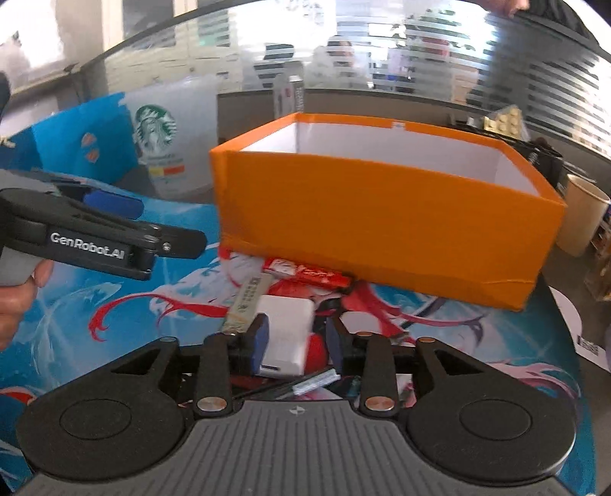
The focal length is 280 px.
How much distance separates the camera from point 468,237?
0.17 m

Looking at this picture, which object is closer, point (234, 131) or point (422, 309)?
point (422, 309)

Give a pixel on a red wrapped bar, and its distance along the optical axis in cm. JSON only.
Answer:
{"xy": [306, 272], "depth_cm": 23.2}

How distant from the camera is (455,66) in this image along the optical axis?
1.114 ft

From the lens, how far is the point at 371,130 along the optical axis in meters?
0.33

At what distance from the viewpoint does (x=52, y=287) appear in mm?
239

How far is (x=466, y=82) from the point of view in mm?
347

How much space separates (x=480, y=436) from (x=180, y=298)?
0.23 m

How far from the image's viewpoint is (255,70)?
0.48m

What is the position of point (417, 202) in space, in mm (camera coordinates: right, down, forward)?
(81, -34, 173)

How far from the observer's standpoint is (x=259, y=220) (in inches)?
9.36

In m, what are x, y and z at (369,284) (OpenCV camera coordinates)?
(0.063, 0.025, 0.231)

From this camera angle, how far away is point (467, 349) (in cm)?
16.9

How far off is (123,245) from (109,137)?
0.53 m

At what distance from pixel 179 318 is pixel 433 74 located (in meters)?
0.50

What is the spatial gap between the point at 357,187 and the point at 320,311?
94 mm

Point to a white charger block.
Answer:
[285,324]

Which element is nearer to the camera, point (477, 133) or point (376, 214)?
point (376, 214)

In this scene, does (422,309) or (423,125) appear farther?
(423,125)
